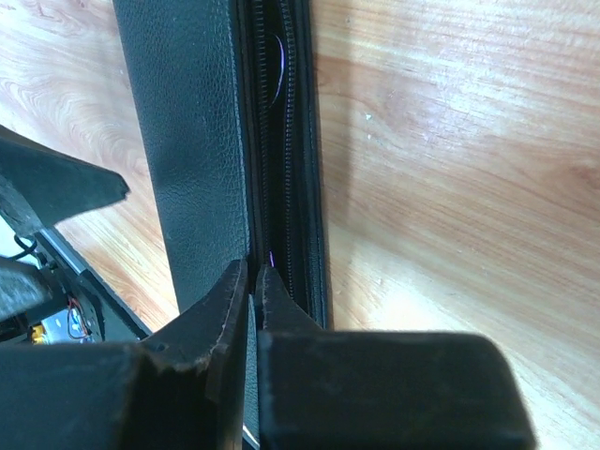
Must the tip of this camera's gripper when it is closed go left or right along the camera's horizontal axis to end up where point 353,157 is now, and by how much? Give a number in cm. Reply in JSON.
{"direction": "right", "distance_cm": 3.6}

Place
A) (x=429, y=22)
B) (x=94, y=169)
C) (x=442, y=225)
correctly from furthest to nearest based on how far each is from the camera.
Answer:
(x=94, y=169), (x=442, y=225), (x=429, y=22)

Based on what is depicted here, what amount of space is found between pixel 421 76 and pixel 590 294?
2.95 inches

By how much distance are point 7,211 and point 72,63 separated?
0.418 ft

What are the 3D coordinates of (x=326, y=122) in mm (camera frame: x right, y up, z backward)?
(9, 38, -148)

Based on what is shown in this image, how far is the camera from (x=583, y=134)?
10.0 cm

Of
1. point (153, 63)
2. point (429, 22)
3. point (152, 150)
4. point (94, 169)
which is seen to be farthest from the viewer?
point (94, 169)

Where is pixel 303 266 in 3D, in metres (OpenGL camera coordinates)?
(0.001, -0.017, -0.162)

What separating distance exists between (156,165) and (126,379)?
6.60 inches

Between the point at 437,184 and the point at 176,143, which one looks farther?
the point at 176,143

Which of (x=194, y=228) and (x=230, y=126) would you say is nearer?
(x=230, y=126)

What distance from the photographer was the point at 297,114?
0.141 m

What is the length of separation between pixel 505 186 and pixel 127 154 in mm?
235

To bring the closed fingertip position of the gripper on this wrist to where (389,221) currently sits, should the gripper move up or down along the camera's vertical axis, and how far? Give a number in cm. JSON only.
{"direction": "up", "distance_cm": 1.8}

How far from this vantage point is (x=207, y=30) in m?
0.127

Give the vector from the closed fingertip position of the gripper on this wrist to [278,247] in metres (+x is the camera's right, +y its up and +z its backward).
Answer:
(0.009, 0.009, -0.003)

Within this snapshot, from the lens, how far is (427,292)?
0.145m

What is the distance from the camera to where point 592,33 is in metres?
0.092

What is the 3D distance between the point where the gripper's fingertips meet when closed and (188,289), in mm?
70

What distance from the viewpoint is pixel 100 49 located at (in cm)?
24.1

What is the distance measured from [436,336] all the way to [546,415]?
0.421ft

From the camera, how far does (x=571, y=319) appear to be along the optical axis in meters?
0.117

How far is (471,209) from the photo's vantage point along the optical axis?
4.89 inches

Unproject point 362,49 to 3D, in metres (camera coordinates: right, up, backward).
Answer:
(0.019, 0.056, -0.128)

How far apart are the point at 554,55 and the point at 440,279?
2.89 inches

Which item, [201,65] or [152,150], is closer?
[201,65]

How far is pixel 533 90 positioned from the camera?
10.3 centimetres
